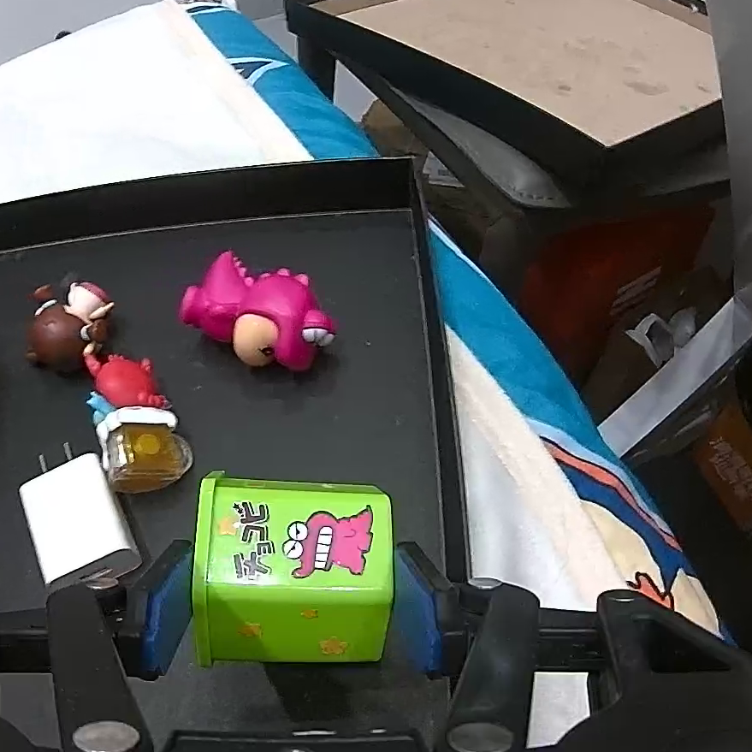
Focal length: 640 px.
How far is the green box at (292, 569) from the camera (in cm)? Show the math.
Physical size ≈ 3.9 cm
Edges: (292, 482), (292, 661)
Size in pixels = 661 - 482 = 179 px
Depth = focal length × physical size / size in pixels = 640 × 3.9 / 179 = 13.9 cm
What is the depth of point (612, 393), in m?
0.605
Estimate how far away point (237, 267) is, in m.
0.283
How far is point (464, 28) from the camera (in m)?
0.495
